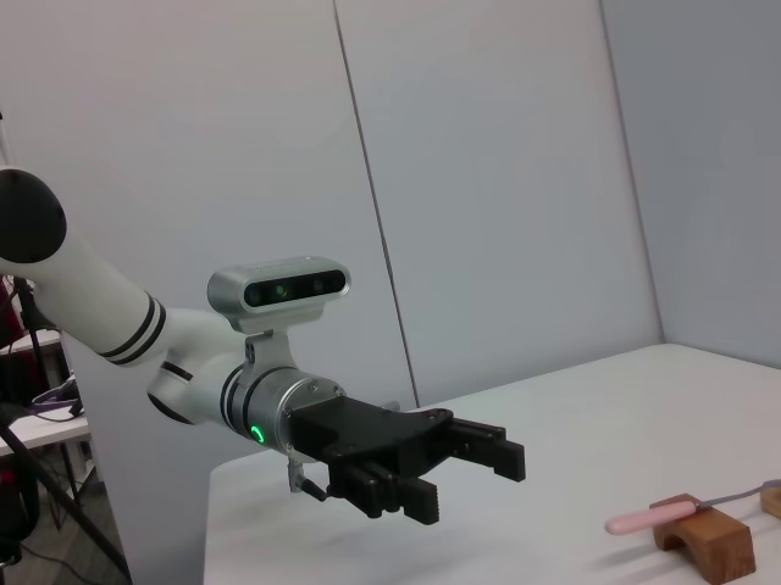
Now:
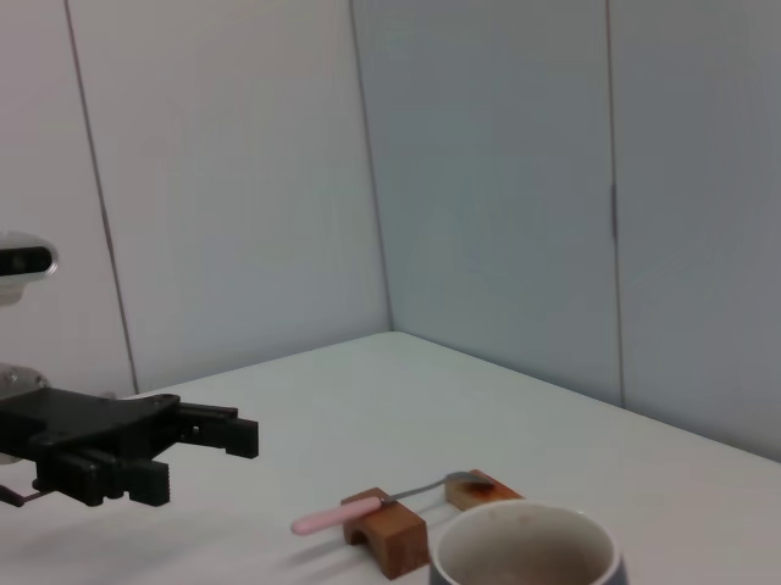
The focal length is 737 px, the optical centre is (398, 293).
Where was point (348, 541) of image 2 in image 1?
[660, 547]
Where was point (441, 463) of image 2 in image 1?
[748, 474]
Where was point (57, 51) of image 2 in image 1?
[343, 97]
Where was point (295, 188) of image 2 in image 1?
[556, 202]
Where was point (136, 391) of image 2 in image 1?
[416, 403]
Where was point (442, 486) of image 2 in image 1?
[757, 495]
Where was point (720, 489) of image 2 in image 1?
out of view
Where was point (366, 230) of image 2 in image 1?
[630, 239]
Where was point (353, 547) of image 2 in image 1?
[666, 553]
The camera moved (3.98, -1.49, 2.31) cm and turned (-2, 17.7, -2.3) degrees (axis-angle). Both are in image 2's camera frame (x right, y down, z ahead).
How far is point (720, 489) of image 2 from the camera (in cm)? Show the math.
In image 1: out of view, so can't triangulate
Depth ≈ 51.8 cm
